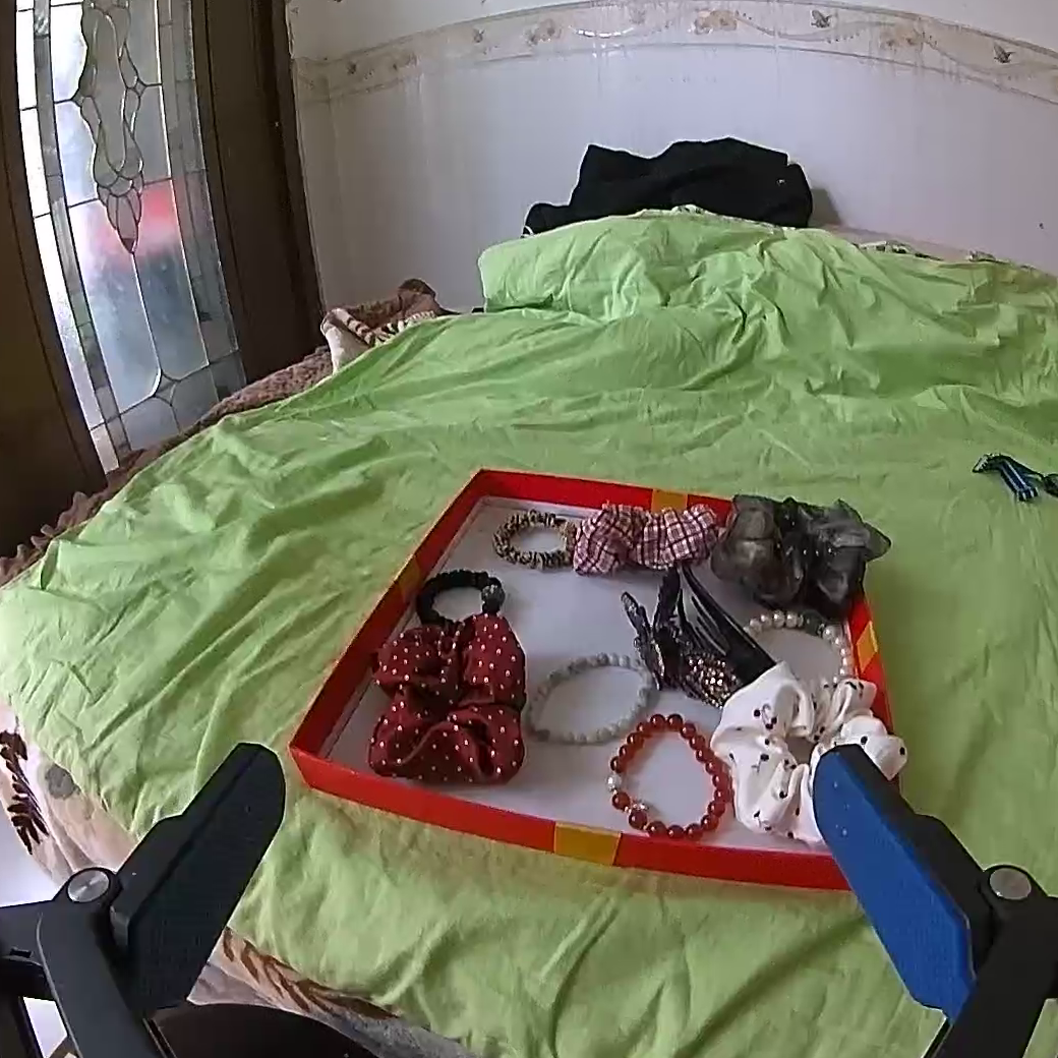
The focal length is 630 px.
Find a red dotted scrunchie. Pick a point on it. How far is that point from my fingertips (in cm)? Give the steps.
Where the fingertips would meet: at (549, 730), depth: about 13.1 cm
Red dotted scrunchie: at (449, 697), depth: about 27.9 cm
Ahead = object depth - fingertip depth = 27.9 - 13.1 = 14.8 cm
Right of the fingertips: about -4.6 cm
Down from the fingertips: about 2.4 cm
Distance = sqrt(ahead^2 + right^2 + down^2) = sqrt(14.8^2 + (-4.6)^2 + 2.4^2) = 15.7 cm
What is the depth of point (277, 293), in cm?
109.5
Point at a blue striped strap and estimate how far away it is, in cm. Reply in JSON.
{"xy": [1054, 479], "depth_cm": 49.6}
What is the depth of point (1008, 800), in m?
0.239
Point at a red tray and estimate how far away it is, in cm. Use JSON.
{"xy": [453, 806], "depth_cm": 23.9}
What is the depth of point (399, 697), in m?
0.275
